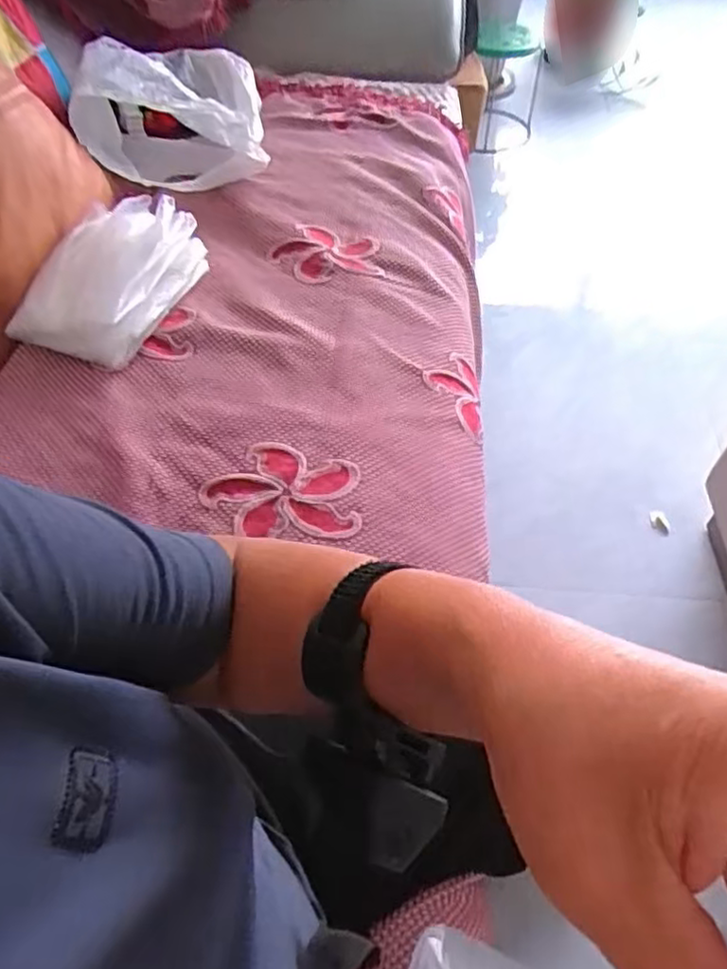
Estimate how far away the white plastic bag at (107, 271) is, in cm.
79.4
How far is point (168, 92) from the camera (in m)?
0.94
